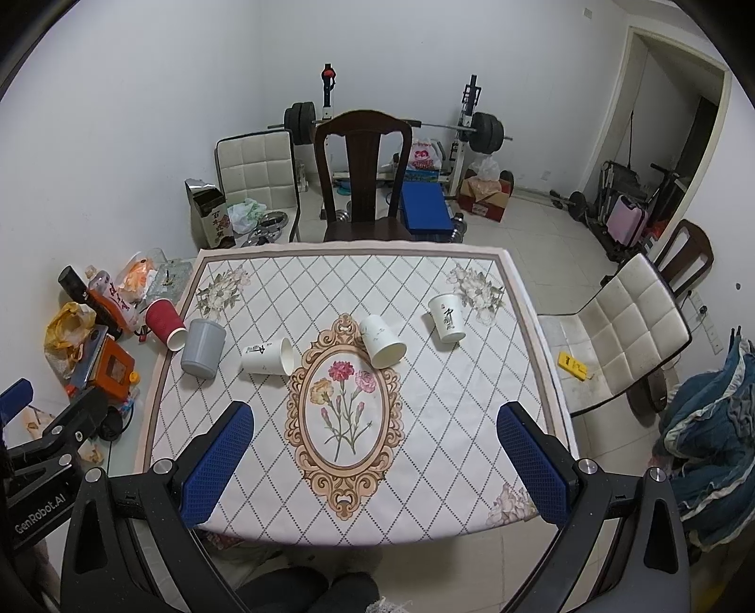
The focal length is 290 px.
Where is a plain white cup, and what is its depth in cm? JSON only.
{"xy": [383, 348], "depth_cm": 51.0}
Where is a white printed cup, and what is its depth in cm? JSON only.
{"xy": [273, 356], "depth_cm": 49.3}
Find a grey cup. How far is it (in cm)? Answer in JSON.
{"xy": [200, 358], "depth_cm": 47.9}
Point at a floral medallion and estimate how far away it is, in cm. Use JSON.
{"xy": [344, 428], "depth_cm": 48.8}
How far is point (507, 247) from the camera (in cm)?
190.3
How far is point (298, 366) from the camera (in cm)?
55.4
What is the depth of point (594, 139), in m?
1.759
